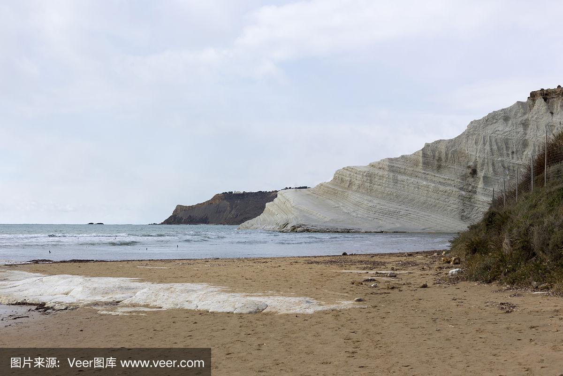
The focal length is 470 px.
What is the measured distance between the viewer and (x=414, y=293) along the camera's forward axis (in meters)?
7.86

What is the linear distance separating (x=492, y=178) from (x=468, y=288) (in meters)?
45.4

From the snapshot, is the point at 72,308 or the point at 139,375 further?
the point at 72,308

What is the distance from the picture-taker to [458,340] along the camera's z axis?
4781 mm

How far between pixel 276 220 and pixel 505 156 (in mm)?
26767

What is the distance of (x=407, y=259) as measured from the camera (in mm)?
15812

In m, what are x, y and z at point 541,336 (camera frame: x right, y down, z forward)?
(2.63, 1.50, 4.74)

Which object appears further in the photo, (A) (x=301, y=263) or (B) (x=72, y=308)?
(A) (x=301, y=263)

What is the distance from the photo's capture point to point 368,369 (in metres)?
4.03

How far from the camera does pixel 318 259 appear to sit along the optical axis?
1727 cm

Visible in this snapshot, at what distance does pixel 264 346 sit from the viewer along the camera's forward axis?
484 cm

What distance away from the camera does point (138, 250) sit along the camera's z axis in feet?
83.0

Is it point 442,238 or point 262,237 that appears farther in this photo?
point 262,237

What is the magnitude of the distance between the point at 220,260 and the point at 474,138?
43510 mm

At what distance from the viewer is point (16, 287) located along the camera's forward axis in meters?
8.74

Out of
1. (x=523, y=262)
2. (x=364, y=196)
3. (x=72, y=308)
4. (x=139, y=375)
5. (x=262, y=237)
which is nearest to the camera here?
(x=139, y=375)

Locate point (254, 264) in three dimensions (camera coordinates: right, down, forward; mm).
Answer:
(-833, 2409, 14711)

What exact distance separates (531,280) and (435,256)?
8.49m

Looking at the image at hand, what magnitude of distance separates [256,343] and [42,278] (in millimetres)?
6318

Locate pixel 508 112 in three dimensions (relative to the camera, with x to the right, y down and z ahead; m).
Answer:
(25.74, -8.55, 53.16)

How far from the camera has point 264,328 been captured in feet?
18.3

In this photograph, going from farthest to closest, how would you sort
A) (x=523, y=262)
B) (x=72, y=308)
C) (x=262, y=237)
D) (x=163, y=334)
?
(x=262, y=237), (x=523, y=262), (x=72, y=308), (x=163, y=334)

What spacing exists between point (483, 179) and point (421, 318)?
1882 inches
